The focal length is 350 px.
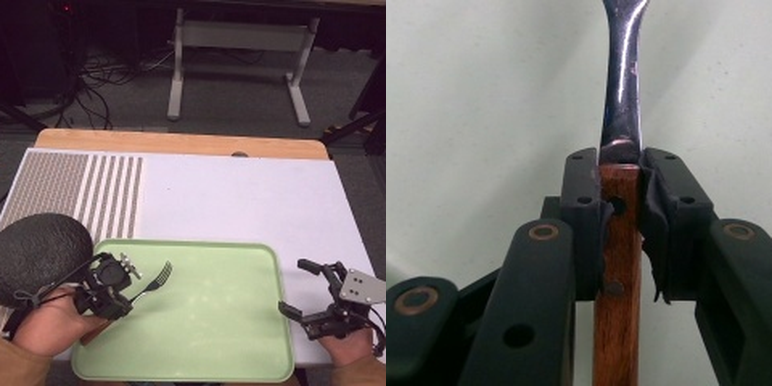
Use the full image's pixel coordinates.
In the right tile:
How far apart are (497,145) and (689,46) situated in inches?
3.24

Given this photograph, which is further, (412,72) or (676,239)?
(412,72)

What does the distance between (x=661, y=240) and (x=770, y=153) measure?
3.33 inches

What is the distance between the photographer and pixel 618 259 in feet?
0.32

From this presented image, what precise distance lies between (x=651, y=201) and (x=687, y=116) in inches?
2.42

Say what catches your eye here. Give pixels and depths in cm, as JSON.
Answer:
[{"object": "wooden handle", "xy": [618, 265], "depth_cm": 9.7}]

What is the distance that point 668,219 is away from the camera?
80 millimetres

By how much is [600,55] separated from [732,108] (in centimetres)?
5.6

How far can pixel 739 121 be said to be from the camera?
0.443 feet

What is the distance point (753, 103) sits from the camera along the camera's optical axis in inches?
5.31

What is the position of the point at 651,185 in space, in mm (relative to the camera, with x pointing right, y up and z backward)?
(19, 2, -91)

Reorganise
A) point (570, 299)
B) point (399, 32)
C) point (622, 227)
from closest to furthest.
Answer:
point (570, 299) < point (622, 227) < point (399, 32)

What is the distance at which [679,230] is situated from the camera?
0.256ft

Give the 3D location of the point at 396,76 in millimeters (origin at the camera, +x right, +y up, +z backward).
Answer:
(-65, 42, -128)

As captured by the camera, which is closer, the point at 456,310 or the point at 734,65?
the point at 456,310

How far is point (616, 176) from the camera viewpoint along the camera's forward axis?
95 millimetres

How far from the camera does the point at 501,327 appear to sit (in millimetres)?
53

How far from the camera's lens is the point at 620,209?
0.312 ft
